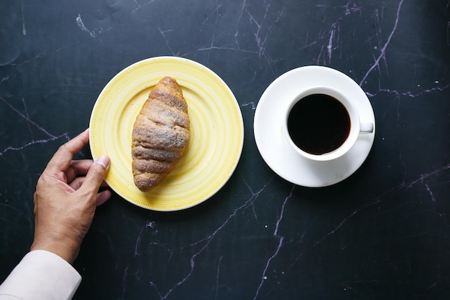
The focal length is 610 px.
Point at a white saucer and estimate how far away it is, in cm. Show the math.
Pixel: (281, 145)
Edges: (294, 69), (323, 185)
Apparent size = √((323 − 294)² + (185 − 69)²) = 120 px
Physical size ≈ 14.9 cm
Depth = focal length × physical size / apparent size = 610 × 14.9 / 120 = 75.7 cm
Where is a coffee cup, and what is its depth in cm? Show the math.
Pixel: (323, 123)
Edges: (284, 120), (373, 128)
Apparent size = √((373 − 284)² + (128 − 120)²) = 89 px
Physical size ≈ 10.8 cm
Depth = focal length × physical size / apparent size = 610 × 10.8 / 89 = 74.0 cm
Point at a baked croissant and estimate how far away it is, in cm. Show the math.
Pixel: (159, 134)
Edges: (144, 190), (173, 80)
Apparent size = √((173 − 144)² + (190 − 80)²) = 114 px
Physical size ≈ 14.0 cm
Depth = focal length × physical size / apparent size = 610 × 14.0 / 114 = 74.9 cm
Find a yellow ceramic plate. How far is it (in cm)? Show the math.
Pixel: (204, 133)
Edges: (100, 92), (234, 169)
Apparent size = √((234 − 100)² + (169 − 92)²) = 155 px
Physical size ≈ 19.5 cm
Depth = focal length × physical size / apparent size = 610 × 19.5 / 155 = 76.7 cm
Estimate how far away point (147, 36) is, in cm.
80.6
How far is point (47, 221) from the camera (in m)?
0.75
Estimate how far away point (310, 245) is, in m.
0.81
